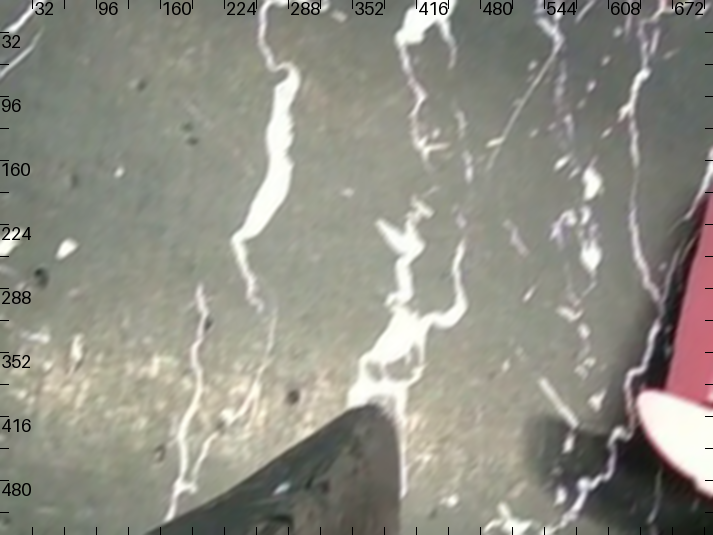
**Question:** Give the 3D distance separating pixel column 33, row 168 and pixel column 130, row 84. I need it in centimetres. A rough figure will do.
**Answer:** Around 3cm.

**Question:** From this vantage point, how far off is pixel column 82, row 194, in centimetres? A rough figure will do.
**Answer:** Around 30cm.

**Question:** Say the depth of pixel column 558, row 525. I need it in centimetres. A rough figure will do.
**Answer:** Around 31cm.

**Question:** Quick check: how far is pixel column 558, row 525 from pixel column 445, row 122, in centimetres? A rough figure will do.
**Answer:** Around 12cm.

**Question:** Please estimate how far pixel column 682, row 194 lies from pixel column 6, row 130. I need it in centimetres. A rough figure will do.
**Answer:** Around 19cm.

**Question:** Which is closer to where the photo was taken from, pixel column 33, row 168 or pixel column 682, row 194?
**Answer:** Pixel column 33, row 168.

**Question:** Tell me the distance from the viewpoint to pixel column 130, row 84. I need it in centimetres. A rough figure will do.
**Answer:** Around 31cm.

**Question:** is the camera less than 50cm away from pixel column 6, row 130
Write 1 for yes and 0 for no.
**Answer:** 1

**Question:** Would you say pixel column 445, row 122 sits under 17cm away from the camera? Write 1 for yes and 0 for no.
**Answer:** 0

